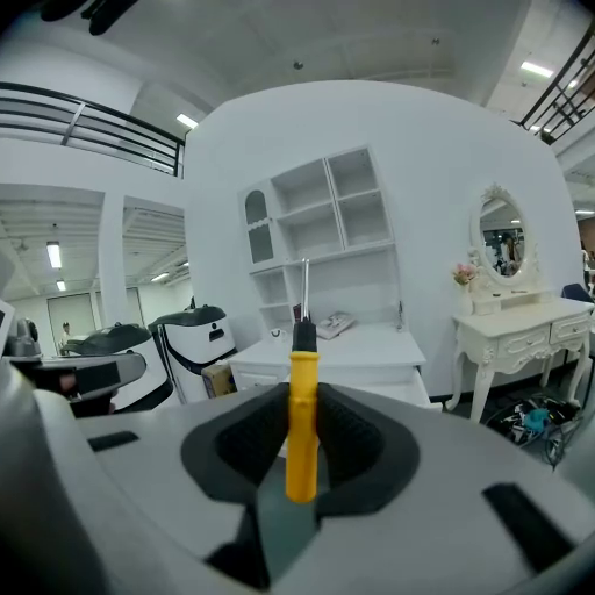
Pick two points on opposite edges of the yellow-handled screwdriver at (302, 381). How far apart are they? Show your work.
Actual size ≈ 1.8 cm
Endpoints: (289, 381), (317, 381)
Size in the image = 317 - 289 = 28 px
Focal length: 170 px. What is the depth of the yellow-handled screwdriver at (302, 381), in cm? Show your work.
Depth = focal length · actual size / size in the image = 170 · 1.8 / 28 = 10.9 cm
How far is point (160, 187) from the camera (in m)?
1.602
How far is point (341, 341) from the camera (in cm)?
100.4
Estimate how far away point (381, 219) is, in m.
1.111
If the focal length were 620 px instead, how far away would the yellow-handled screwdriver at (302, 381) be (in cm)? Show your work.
Depth = focal length · actual size / size in the image = 620 · 1.8 / 28 = 39.9 cm
